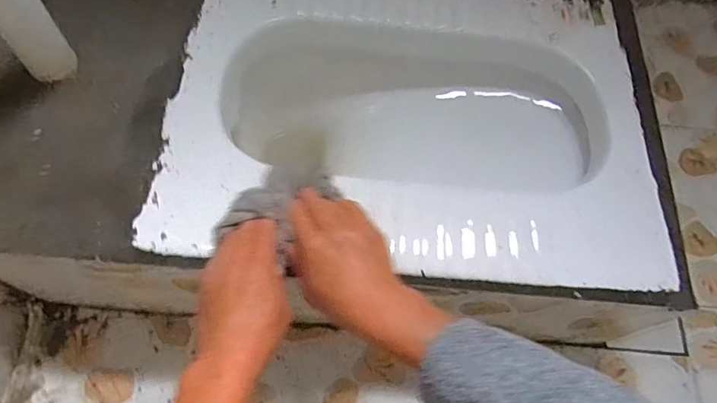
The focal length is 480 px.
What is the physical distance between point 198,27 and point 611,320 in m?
0.651

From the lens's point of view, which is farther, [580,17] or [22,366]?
[580,17]

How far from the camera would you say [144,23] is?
564mm

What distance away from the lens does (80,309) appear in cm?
61.5

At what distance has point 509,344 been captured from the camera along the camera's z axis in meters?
0.317

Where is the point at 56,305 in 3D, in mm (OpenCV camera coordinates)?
(-387, 134, 608)

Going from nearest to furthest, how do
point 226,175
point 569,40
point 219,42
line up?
point 226,175
point 219,42
point 569,40

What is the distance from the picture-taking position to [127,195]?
469 millimetres

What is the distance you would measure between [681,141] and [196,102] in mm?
760

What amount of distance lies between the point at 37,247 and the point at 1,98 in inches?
7.24

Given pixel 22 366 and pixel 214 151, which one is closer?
pixel 214 151

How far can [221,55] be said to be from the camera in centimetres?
56.2

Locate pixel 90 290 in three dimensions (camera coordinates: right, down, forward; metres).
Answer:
(-0.346, 0.116, 0.613)

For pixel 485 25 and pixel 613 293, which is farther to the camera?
pixel 485 25

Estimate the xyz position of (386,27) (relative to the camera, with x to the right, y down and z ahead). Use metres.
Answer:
(0.036, -0.221, 0.615)

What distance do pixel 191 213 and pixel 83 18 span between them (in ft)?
0.936

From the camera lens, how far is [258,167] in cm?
49.3

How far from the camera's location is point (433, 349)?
32.7 cm

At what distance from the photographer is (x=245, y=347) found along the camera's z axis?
13.19 inches

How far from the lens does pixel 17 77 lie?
51.3cm

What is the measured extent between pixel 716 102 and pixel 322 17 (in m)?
0.698

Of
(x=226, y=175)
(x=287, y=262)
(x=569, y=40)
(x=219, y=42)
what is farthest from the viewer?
(x=569, y=40)

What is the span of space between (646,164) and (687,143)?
33.6 cm
